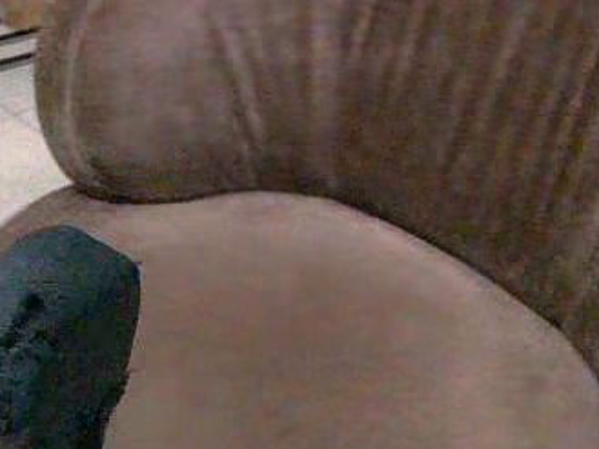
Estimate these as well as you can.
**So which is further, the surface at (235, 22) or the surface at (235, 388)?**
The surface at (235, 22) sits farther back.

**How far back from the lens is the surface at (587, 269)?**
Approximately 63.8 centimeters.

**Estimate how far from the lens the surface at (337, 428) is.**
I'd say 56.6 centimeters.

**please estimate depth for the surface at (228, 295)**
67.4 centimeters, roughly.

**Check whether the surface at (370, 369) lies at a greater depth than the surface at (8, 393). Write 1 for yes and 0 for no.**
1

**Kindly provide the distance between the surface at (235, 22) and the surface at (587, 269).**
About 41.8 centimeters, straight-line.

